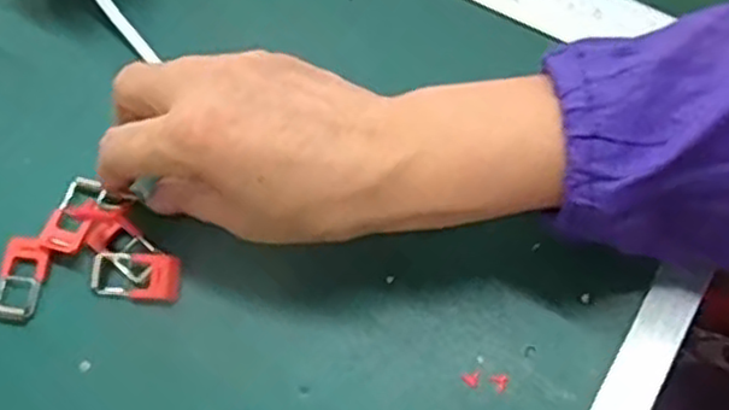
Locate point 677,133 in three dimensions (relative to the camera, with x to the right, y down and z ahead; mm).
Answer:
(105, -24, 281)

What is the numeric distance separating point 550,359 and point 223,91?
0.165m

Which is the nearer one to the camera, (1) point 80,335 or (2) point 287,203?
(2) point 287,203

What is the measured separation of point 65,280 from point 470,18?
0.720ft

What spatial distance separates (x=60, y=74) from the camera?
39.7 centimetres

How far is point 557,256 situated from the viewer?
350mm

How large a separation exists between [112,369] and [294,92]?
0.449ft

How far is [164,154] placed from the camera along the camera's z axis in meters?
0.298

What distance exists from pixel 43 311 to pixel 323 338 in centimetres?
11.7

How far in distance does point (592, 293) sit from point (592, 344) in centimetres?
2.1

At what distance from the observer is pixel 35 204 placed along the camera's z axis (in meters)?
0.370

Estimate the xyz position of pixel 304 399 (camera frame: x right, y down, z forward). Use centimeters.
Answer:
(-2.4, 7.7, 33.4)

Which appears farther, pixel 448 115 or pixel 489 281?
pixel 489 281

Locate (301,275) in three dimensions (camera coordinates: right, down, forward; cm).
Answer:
(-2.6, 3.0, 35.2)

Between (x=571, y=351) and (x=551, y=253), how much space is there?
0.136ft

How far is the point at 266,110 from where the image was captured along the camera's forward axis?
0.298 m

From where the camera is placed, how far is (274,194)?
0.974ft

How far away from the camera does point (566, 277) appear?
1.141 ft

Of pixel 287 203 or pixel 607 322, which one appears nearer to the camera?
pixel 287 203

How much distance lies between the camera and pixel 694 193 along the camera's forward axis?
0.950 feet

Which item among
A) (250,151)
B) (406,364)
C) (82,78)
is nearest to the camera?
(250,151)

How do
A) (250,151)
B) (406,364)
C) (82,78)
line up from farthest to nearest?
(82,78) > (406,364) > (250,151)

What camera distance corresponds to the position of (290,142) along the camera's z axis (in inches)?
11.67
